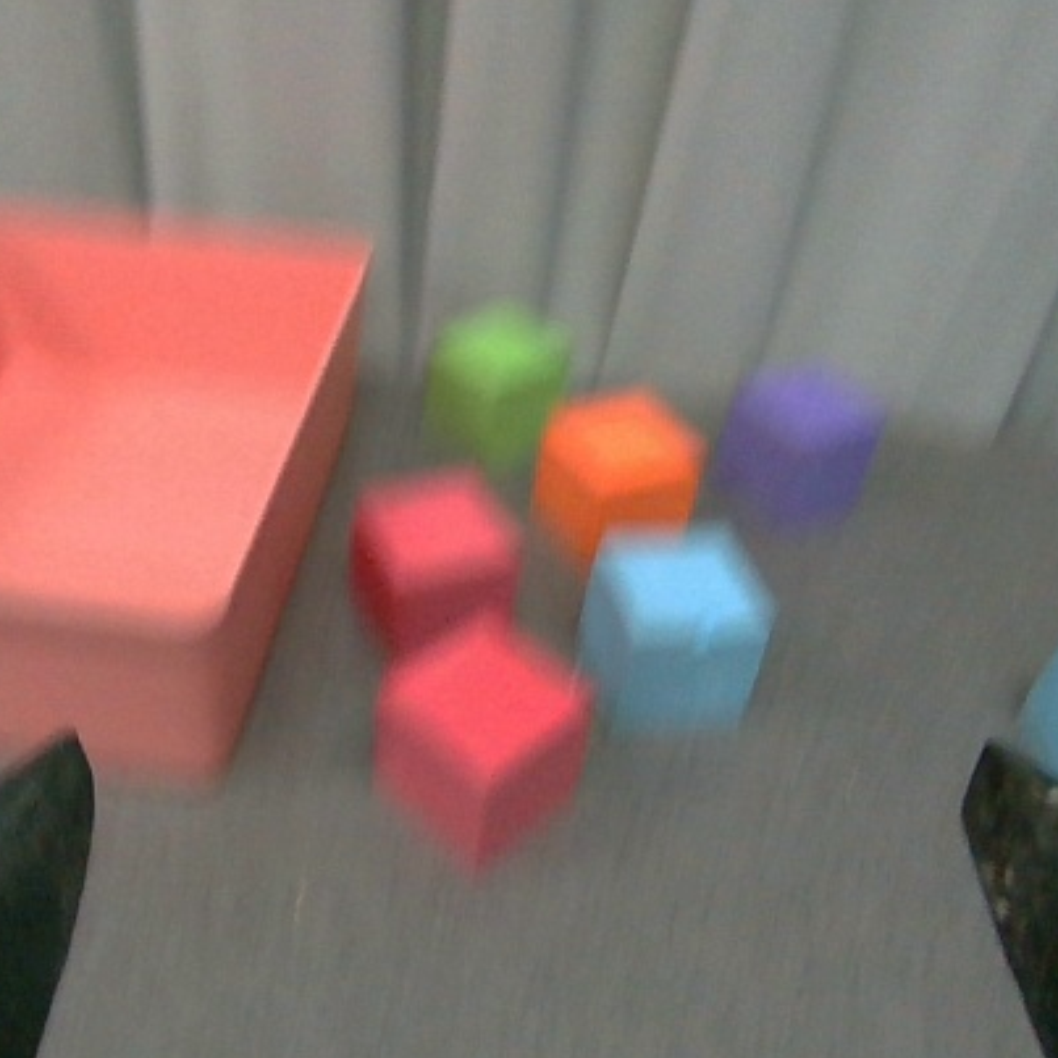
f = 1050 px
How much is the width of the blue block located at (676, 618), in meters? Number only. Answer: 0.086
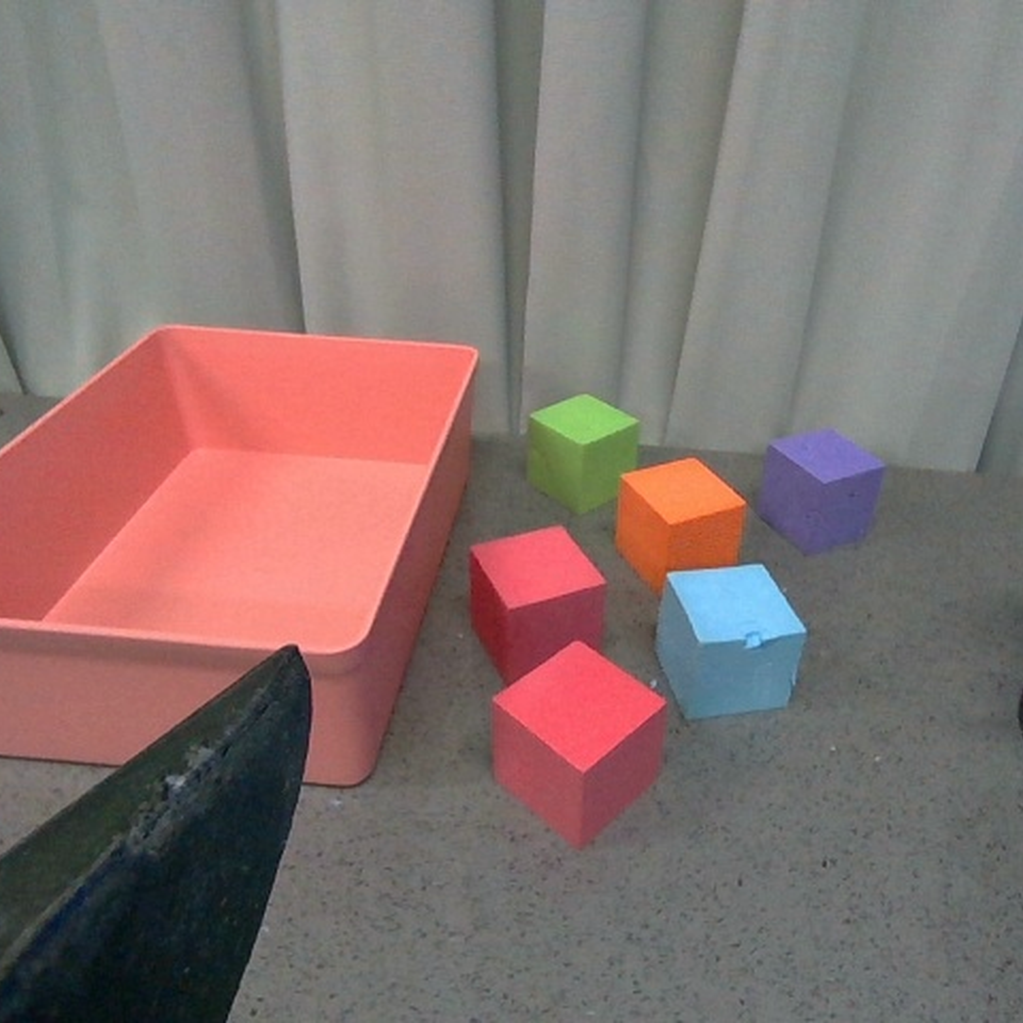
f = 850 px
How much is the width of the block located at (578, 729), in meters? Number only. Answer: 0.083
